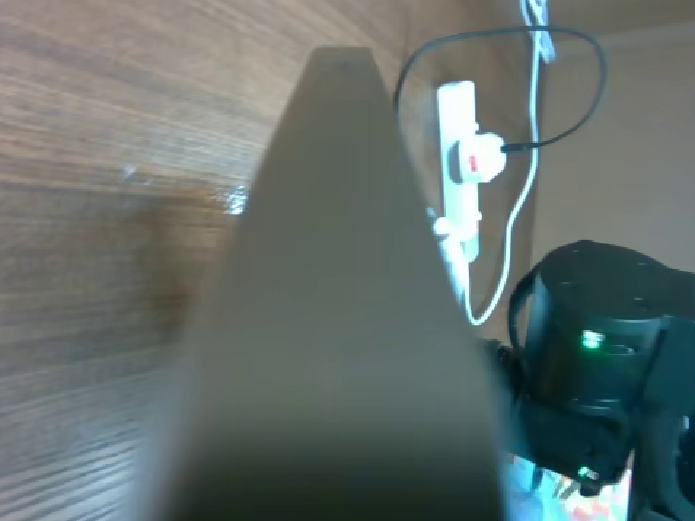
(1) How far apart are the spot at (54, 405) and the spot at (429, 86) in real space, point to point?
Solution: ~43.3 centimeters
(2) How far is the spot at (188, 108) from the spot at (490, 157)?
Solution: ~34.2 centimeters
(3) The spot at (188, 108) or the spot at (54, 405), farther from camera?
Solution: the spot at (188, 108)
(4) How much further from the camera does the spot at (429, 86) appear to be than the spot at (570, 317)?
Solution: ~29.1 centimeters
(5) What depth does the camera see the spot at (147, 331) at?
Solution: ~24.3 centimeters
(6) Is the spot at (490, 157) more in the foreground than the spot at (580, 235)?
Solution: yes
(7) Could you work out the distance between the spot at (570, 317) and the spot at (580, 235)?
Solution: ~77.4 centimeters
